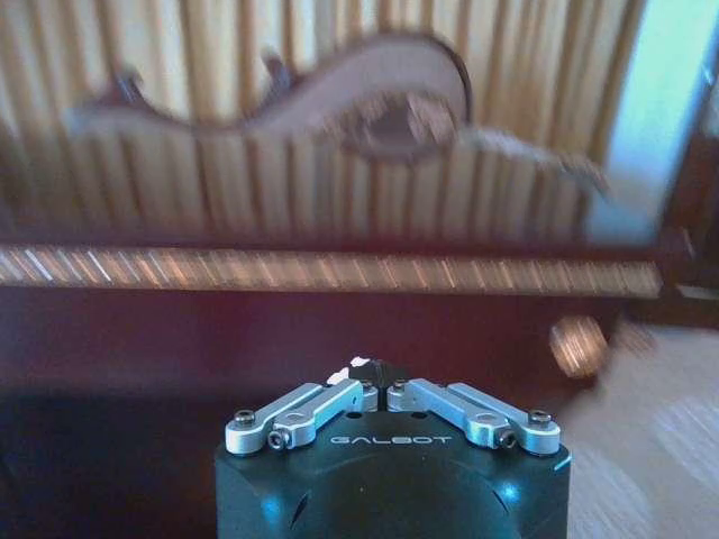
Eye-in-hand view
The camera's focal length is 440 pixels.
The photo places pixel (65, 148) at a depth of 1.7 feet.
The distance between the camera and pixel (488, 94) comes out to 7.6 feet.
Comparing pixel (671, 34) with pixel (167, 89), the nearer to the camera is pixel (671, 34).
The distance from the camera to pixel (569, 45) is 7.4 feet.
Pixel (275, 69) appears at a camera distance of 5.7 feet.
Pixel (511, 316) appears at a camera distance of 1.1 feet.
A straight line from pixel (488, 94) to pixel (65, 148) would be 7.3 feet long.
